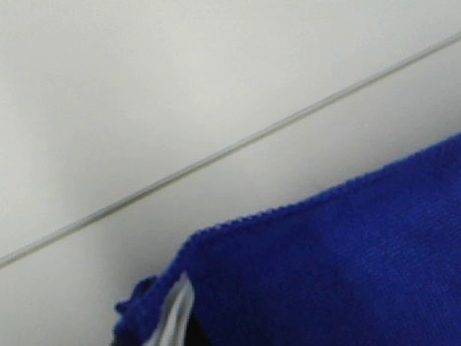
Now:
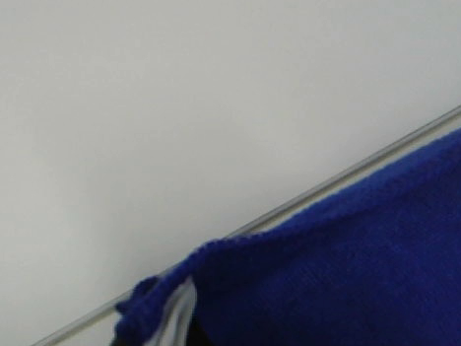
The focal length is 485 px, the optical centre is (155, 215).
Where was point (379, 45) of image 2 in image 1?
[284, 32]
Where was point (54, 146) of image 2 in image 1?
[4, 88]
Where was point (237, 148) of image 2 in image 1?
[163, 109]
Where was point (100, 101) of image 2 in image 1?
[47, 50]
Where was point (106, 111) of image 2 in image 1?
[52, 61]
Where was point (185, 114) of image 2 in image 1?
[122, 73]
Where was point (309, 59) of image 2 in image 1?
[228, 36]
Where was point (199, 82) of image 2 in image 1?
[136, 44]
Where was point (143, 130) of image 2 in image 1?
[84, 83]
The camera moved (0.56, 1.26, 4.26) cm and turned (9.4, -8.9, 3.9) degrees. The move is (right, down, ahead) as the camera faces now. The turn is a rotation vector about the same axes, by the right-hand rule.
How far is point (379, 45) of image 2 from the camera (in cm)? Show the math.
Match in image 1: (284, 32)
Lens distortion: small
Without the rotation = (284, 32) rotated by (-9.4, 8.9, -3.9) degrees = (350, 101)
Parallax in y = 101 - 45 = 56 px
Pixels from centre = 101 - 215 = -114 px
Depth = (focal length * move down - pixels from centre * move ahead) / parallax = (485 * 1.26 - (-114) * 4.26) / 56 = (611.1 - (-485.64)) / 56 = 1096.74 / 56 = 19.6 cm
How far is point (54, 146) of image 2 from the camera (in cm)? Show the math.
Match in image 1: (4, 88)
Lens distortion: small
Without the rotation = (4, 88) rotated by (-9.4, 8.9, -3.9) degrees = (81, 181)
Parallax in y = 181 - 146 = 35 px
Pixels from centre = 181 - 215 = -34 px
Depth = (focal length * move down - pixels from centre * move ahead) / parallax = (485 * 1.26 - (-34) * 4.26) / 35 = (611.1 - (-144.84)) / 35 = 755.94 / 35 = 21.6 cm
